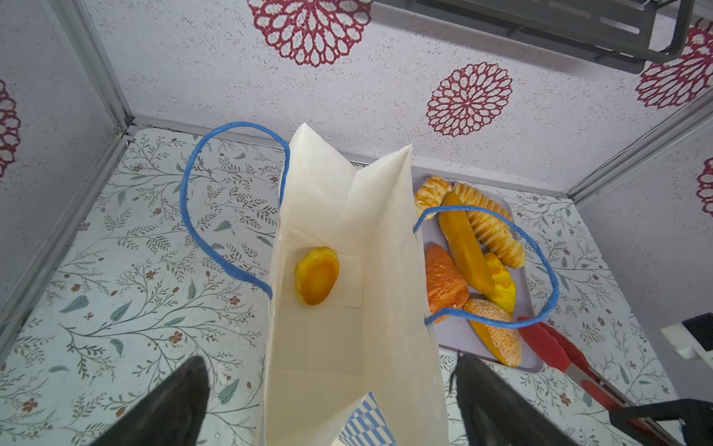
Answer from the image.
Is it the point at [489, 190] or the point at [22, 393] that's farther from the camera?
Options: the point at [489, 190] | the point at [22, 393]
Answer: the point at [489, 190]
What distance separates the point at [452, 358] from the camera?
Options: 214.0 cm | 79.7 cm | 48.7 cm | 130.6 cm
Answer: 48.7 cm
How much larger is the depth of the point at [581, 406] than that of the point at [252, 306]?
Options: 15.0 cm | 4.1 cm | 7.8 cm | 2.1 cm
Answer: 7.8 cm
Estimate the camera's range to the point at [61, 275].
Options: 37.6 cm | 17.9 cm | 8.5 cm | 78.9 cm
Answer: 37.6 cm
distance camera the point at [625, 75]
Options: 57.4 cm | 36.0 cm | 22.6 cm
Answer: 57.4 cm
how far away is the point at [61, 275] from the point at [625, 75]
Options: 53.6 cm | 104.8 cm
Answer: 104.8 cm
